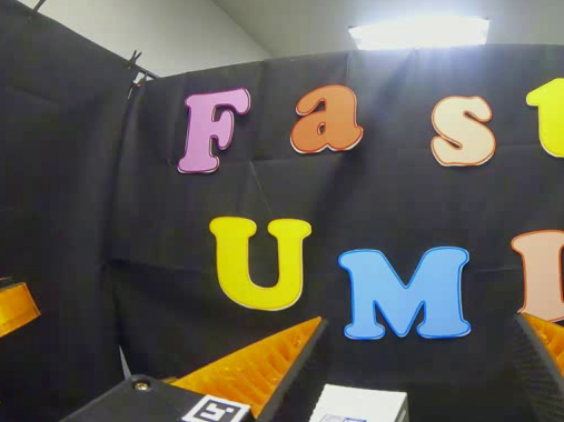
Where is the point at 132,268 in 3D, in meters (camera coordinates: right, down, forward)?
(-0.556, 0.234, 1.191)

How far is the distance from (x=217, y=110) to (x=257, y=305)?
2.269 feet

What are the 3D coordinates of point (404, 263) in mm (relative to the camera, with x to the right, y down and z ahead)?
(302, 157, 854)

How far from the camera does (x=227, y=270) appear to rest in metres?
1.041

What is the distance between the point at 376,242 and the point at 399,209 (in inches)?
4.58

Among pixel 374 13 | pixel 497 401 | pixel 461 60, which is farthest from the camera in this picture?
pixel 374 13

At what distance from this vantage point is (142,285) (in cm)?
117.1

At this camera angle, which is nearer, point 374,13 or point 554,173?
point 554,173

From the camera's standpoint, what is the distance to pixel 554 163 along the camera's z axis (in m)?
0.733

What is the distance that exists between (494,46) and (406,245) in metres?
0.776

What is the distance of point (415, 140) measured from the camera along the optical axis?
35.23 inches

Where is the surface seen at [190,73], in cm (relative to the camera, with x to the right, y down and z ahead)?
(-36.9, -53.0, 118.3)

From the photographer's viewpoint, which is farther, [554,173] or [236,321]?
[236,321]

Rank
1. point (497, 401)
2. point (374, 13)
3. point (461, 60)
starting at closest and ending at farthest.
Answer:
point (497, 401) → point (461, 60) → point (374, 13)

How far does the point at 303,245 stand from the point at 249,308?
0.881ft

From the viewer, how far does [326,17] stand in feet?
7.919

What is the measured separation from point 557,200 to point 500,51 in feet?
1.897

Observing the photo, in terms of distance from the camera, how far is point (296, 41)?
283.8 centimetres

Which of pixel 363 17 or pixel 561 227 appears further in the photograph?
pixel 363 17

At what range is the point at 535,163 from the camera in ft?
2.477

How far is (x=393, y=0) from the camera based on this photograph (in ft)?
6.841

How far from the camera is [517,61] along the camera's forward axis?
0.822 meters

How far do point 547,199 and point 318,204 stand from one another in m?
0.621
